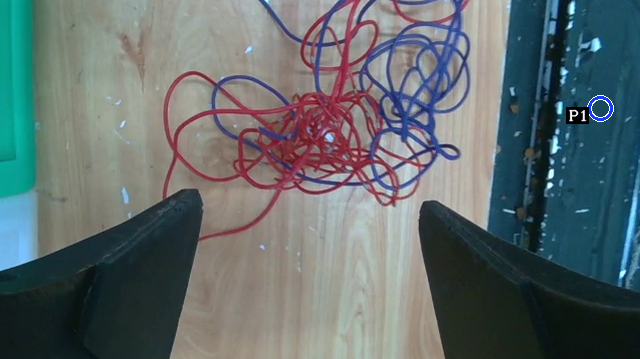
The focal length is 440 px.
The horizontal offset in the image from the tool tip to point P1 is 17.9 cm to the right.
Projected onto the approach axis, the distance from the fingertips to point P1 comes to 11.5 cm.
